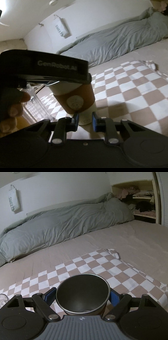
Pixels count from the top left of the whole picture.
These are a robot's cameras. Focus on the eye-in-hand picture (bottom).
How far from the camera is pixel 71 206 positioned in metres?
1.138

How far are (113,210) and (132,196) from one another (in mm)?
510

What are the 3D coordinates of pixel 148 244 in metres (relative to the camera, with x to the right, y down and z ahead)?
(0.464, -0.094, 0.583)

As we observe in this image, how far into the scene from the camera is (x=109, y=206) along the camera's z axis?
1205 mm

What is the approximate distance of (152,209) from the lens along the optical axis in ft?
3.251

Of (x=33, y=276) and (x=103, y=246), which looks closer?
(x=33, y=276)

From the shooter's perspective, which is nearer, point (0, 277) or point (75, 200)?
point (0, 277)

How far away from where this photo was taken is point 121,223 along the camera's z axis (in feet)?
3.666

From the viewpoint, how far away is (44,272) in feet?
1.222

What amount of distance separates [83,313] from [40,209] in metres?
1.327

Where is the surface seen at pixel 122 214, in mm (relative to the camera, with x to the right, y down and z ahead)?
(498, -556, 1109)

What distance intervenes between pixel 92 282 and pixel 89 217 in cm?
100.5

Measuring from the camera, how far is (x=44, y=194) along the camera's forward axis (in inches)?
40.05

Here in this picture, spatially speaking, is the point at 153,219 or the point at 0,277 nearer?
the point at 0,277

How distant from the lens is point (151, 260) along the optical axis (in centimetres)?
43.3

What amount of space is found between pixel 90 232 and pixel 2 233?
1083mm

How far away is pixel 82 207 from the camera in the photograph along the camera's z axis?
1.121 meters
